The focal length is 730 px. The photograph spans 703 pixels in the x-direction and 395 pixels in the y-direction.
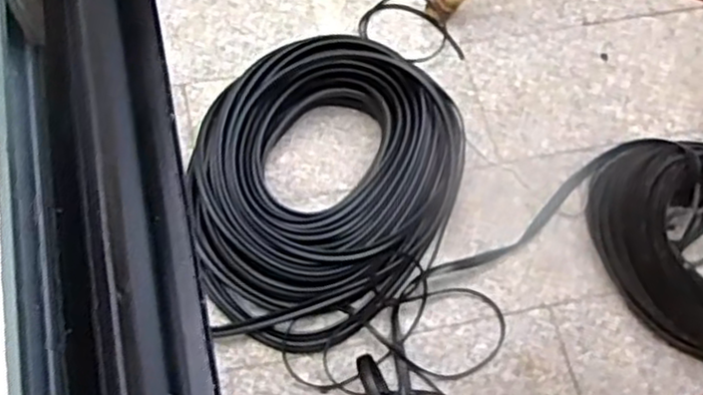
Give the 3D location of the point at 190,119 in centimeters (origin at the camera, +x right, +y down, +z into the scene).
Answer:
(-32.3, -15.7, 146.4)

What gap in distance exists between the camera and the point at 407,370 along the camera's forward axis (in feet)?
4.248

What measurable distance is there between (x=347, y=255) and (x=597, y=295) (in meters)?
0.501

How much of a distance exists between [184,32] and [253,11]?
0.172m

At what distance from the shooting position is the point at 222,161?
1.317m

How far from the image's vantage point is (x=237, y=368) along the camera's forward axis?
1.270 m

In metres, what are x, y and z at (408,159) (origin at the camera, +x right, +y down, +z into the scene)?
(0.107, -0.072, 1.375)

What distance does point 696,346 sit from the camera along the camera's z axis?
4.336ft

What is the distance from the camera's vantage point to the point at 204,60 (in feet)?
4.991

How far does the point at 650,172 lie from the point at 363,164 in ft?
1.761

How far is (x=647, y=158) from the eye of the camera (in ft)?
4.459

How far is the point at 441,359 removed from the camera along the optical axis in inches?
51.57

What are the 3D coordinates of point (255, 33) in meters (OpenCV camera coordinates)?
(-0.209, -0.358, 1.592)

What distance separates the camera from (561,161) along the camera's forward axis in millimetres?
1470

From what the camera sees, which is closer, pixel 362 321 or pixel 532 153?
pixel 362 321

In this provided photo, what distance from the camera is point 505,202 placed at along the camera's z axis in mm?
1451

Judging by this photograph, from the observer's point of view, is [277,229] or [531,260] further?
[531,260]

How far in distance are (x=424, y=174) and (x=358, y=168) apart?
143 mm

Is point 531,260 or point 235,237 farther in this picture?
point 531,260

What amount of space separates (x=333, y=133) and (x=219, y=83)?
0.260 meters

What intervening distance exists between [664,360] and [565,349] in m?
0.184
